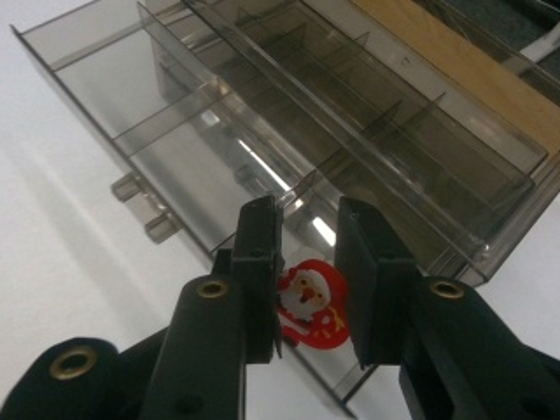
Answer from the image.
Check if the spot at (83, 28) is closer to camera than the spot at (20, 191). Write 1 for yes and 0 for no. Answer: 1
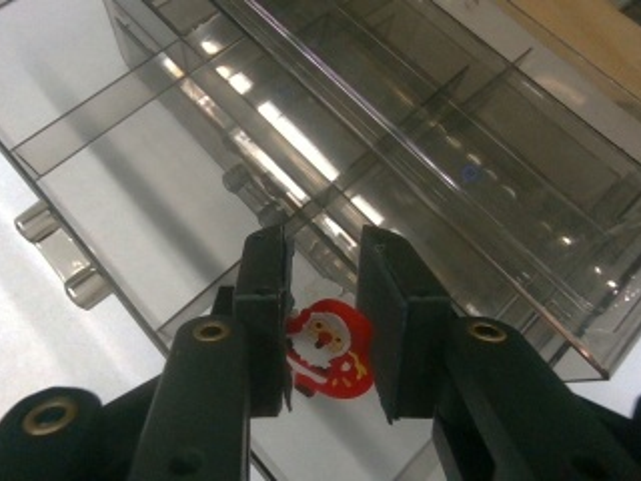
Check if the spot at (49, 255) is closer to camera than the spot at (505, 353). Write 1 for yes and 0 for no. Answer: 0
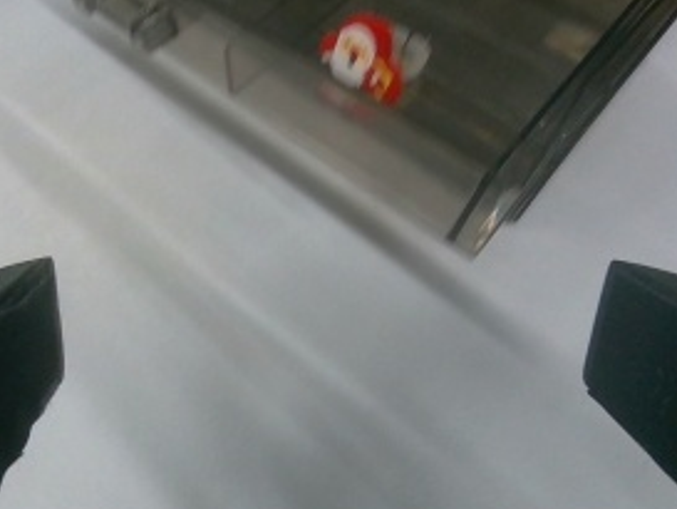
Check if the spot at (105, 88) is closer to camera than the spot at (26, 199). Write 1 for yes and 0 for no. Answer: 0
